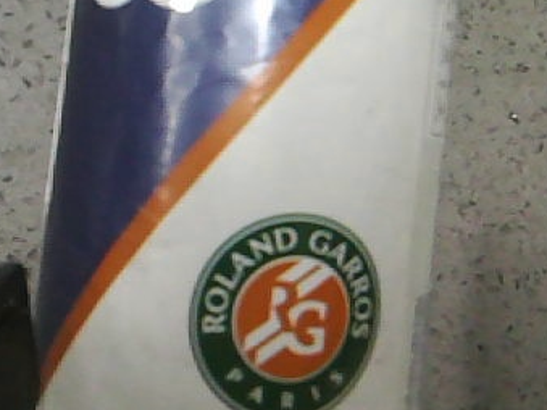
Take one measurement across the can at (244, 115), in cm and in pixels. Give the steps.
Physical size ≈ 6.0 cm
Endpoints: (62, 93), (439, 139)
Size in the image = √((439 − 62)² + (139 − 93)²) = 380 px
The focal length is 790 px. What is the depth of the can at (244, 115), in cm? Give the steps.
Depth = focal length × physical size / size in the image = 790 × 6.0 / 380 = 12.5 cm
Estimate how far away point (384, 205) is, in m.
0.12
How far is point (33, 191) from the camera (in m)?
0.18
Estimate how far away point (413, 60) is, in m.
0.12
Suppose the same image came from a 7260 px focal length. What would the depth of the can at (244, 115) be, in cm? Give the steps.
Depth = focal length × physical size / size in the image = 7260 × 6.0 / 380 = 114.6 cm
